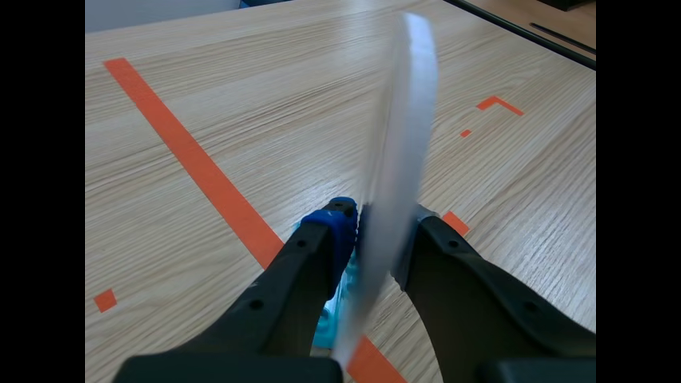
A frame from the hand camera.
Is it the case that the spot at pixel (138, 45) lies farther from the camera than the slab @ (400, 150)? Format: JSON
{"answer": true}
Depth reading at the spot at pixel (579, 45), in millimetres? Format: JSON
{"answer_mm": 508}
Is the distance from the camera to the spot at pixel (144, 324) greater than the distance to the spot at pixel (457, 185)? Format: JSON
{"answer": false}
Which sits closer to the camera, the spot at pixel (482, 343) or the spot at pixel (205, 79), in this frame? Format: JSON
{"answer": "spot at pixel (482, 343)"}
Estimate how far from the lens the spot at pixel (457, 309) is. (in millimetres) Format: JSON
{"answer_mm": 98}
